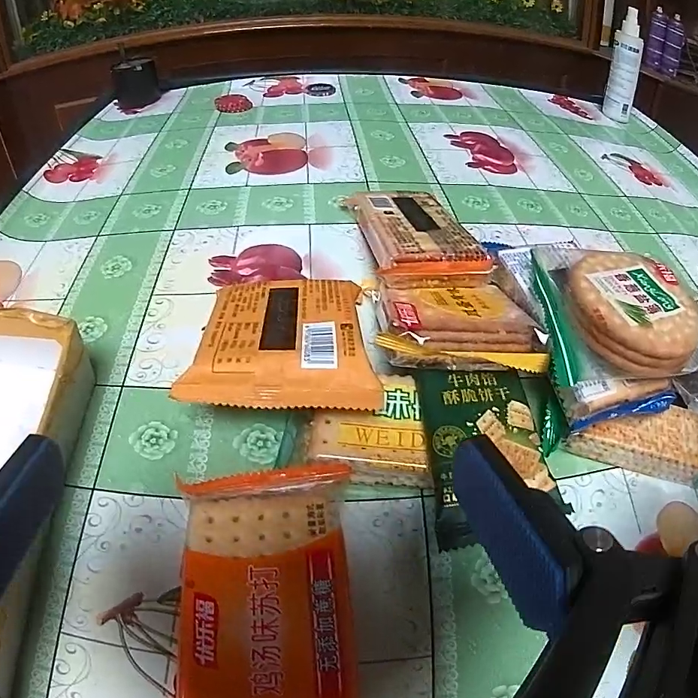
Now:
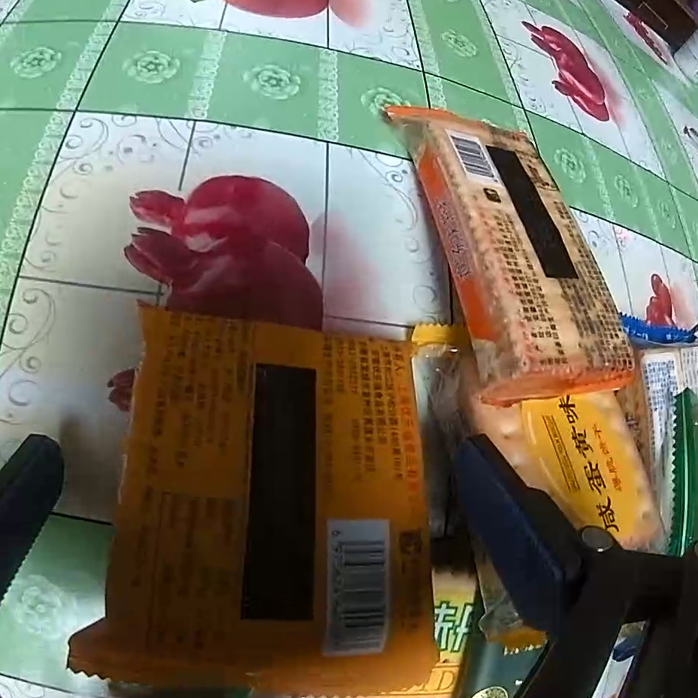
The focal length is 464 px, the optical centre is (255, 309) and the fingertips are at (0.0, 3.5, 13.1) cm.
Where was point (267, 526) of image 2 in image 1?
[273, 326]
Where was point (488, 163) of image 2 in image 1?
[390, 203]
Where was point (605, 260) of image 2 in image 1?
[507, 241]
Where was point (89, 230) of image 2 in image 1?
[188, 274]
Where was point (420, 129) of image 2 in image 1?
[355, 203]
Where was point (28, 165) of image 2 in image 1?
[152, 253]
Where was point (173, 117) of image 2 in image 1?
[227, 226]
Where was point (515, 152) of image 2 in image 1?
[412, 197]
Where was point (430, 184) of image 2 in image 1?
[363, 225]
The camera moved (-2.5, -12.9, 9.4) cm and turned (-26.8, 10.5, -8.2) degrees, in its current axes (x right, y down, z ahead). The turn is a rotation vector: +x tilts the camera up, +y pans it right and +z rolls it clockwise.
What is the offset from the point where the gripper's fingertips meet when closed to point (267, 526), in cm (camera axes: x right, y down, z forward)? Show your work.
Match in image 1: (273, 326)
Lens distortion: noticeable, but triangulation still works here
Corrected for the turn = (273, 326) rotated by (26.8, -10.5, 8.2) degrees = (198, 91)
Parallax in y = 91 − 526 = -435 px
Pixels from centre = 91 − 309 = -218 px
Depth = (focal length × move down − pixels from centre × move ahead) / parallax = (464 × (-12.9) − (-218) × 9.4) / (-435) = (-5985.6 − (-2049.2)) / (-435) = -3936.4 / (-435) = 9.0 cm
Right of the camera ≈ 0.2 cm
Down from the camera ≈ 4.6 cm
From the fingertips = (right, down, depth) − fingertips = (0.2, 4.6, 9.0) − (0.0, 3.5, 13.1) = (0.2, 1.1, -4.1) cm
Would closing now pinch that exact spot? maybe
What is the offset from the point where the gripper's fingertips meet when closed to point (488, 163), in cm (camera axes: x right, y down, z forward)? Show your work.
Match in image 1: (390, 203)
Lens distortion: noticeable, but triangulation still works here
Corrected for the turn = (390, 203) rotated by (26.8, -10.5, 8.2) degrees = (356, -42)
Parallax in y = -42 − 163 = -205 px
Pixels from centre = -42 − 309 = -351 px
Depth = (focal length × move down − pixels from centre × move ahead) / parallax = (464 × (-12.9) − (-351) × 9.4) / (-205) = (-5985.6 − (-3299.4)) / (-205) = -2686.2 / (-205) = 13.1 cm
Right of the camera ≈ 7.5 cm
Down from the camera ≈ -4.7 cm
From the fingertips = (right, down, depth) − fingertips = (7.5, -4.7, 13.1) − (0.0, 3.5, 13.1) = (7.5, -8.2, 0.0) cm
Would closing now pinch that exact spot? no
